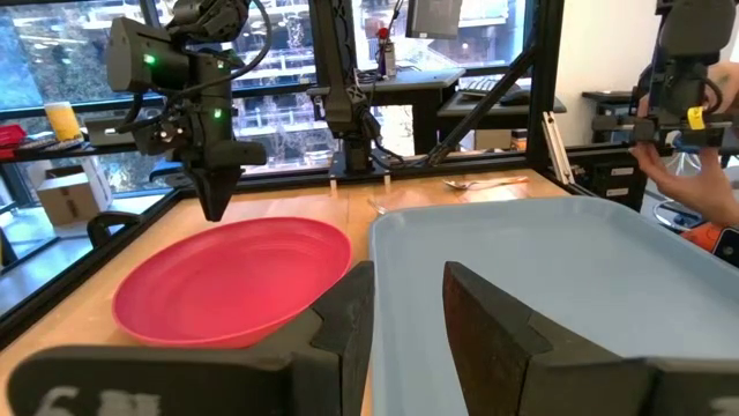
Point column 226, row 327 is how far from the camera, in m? 0.367 meters
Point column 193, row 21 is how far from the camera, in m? 0.430 meters
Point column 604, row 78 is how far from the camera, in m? 2.720 meters
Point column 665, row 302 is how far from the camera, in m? 0.339 meters
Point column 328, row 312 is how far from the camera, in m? 0.072 meters
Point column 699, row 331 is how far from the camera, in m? 0.309 meters
